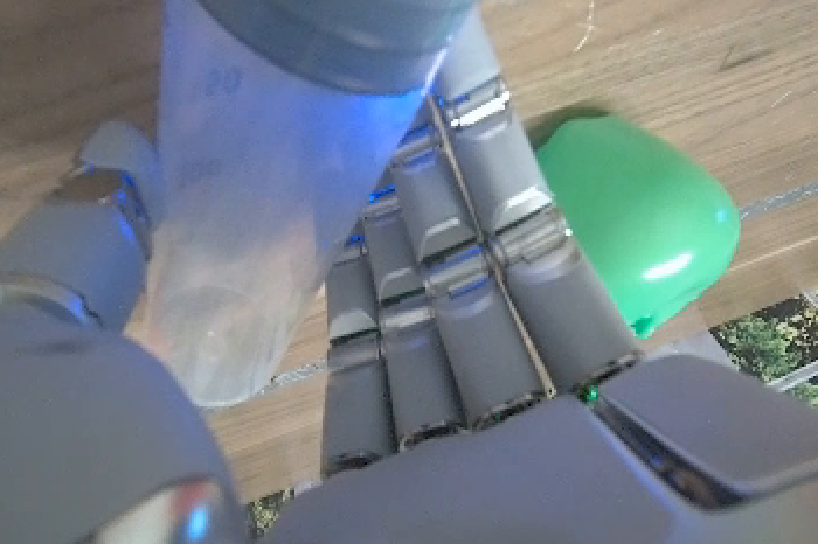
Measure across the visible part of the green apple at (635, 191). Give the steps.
Real size ≈ 6.6 cm
Edge pixels: (588, 115), (700, 294)
Apparent size = √((700 - 588)² + (294 - 115)²) = 211 px
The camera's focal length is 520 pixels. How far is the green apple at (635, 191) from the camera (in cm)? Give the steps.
Depth = focal length · real size / apparent size = 520 · 6.6 / 211 = 16.3 cm
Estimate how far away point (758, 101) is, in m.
0.220
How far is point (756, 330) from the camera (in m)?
0.565
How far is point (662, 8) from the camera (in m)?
0.156
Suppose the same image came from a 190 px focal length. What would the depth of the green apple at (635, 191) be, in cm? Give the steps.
Depth = focal length · real size / apparent size = 190 · 6.6 / 211 = 5.9 cm
